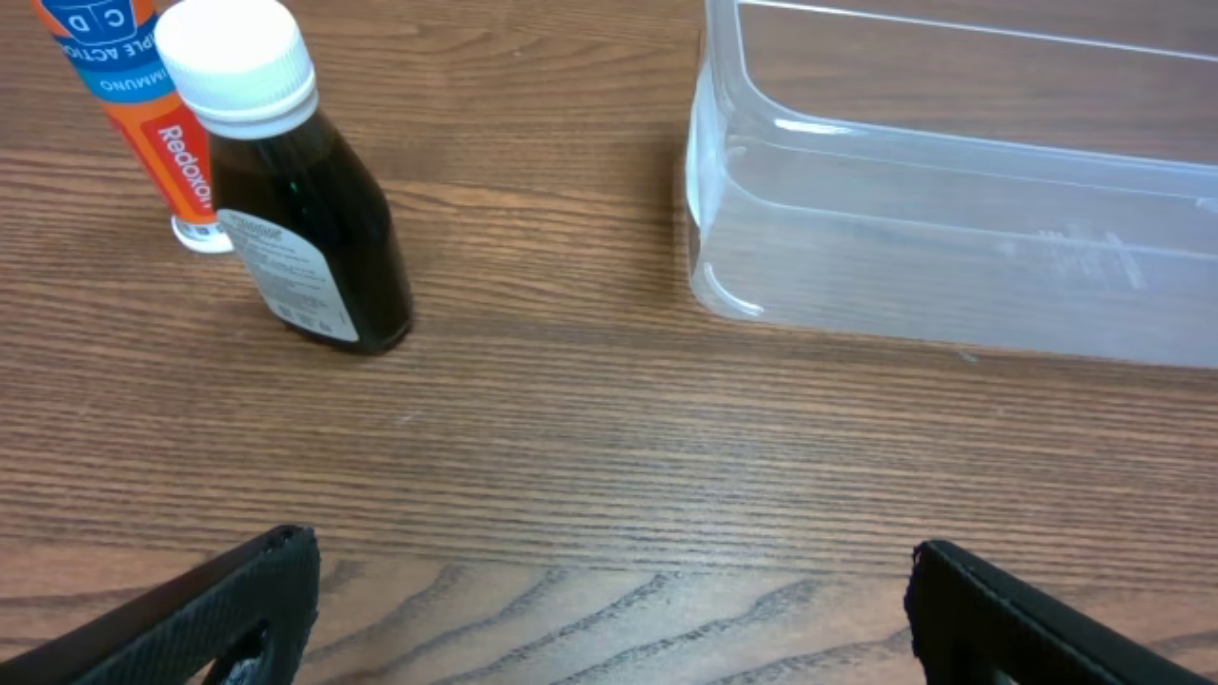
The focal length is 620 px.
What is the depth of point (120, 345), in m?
0.21
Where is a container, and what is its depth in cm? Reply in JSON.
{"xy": [1000, 120], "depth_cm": 34.2}
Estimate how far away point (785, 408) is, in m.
0.23
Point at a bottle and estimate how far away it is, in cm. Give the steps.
Pixel: (301, 206)
Edges: (216, 210), (347, 143)
Size in pixels = sqrt((347 - 216)^2 + (210 - 143)^2) = 147 px
Physical size ≈ 4.1 cm
Distance = focal length * physical size / size in pixels = 620 * 4.1 / 147 = 17.3 cm
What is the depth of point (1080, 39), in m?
0.40
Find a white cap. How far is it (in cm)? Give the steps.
Pixel: (231, 44)
Edges: (178, 89), (301, 39)
Size in pixels = sqrt((301 - 178)^2 + (89 - 39)^2) = 133 px
Physical size ≈ 2.9 cm
Distance = focal length * physical size / size in pixels = 620 * 2.9 / 133 = 13.5 cm
